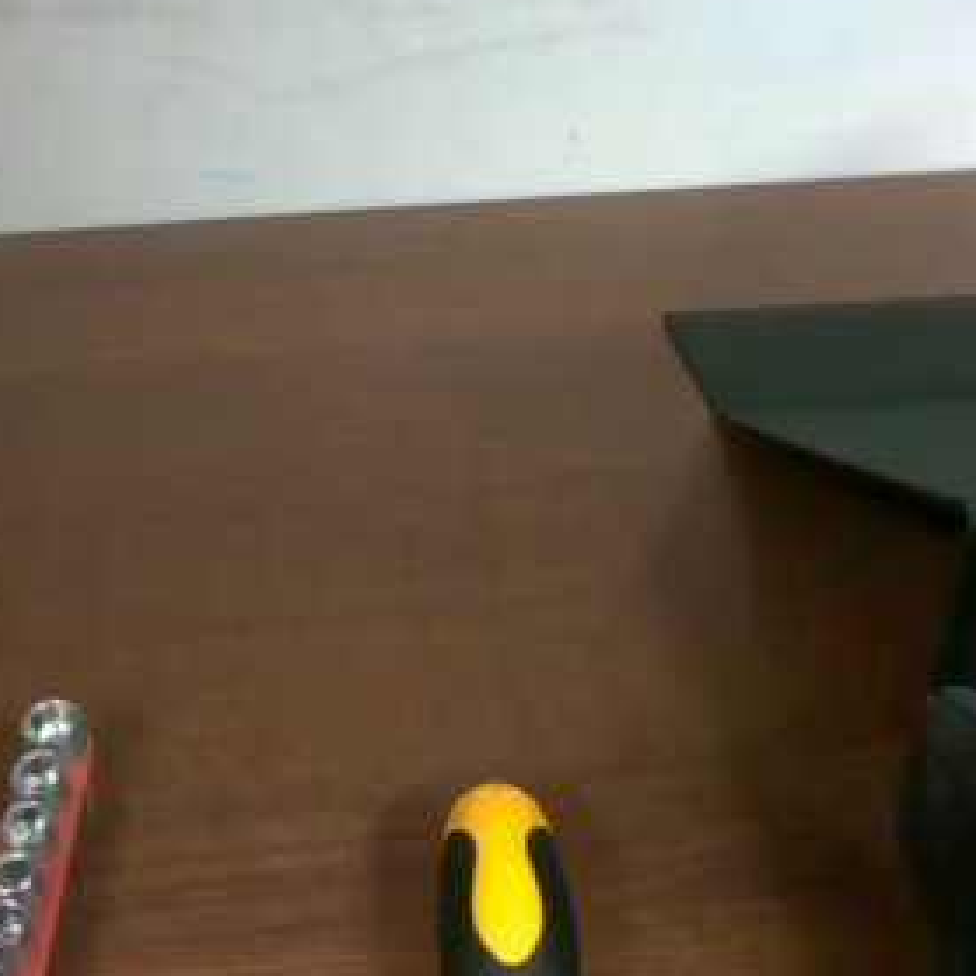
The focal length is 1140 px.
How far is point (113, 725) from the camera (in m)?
0.315
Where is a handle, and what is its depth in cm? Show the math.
Pixel: (501, 890)
Endpoints: (442, 881), (564, 881)
Apparent span = 564 - 442 = 122 px
Real span ≈ 2.6 cm
Depth = focal length · real span / apparent span = 1140 · 2.6 / 122 = 24.3 cm
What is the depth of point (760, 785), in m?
0.291
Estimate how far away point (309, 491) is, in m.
0.404
